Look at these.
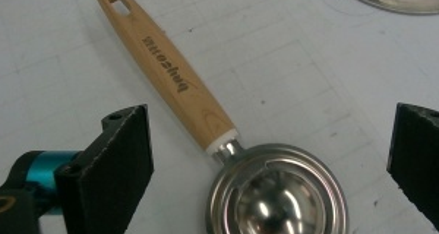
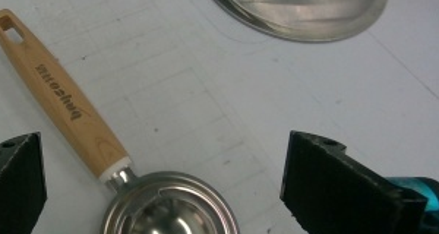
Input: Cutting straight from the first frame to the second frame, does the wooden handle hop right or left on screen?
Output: left
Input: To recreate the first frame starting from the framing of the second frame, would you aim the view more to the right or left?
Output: left
